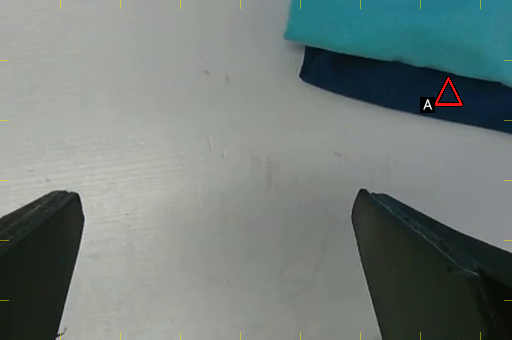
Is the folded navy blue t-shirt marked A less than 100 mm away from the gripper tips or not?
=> No
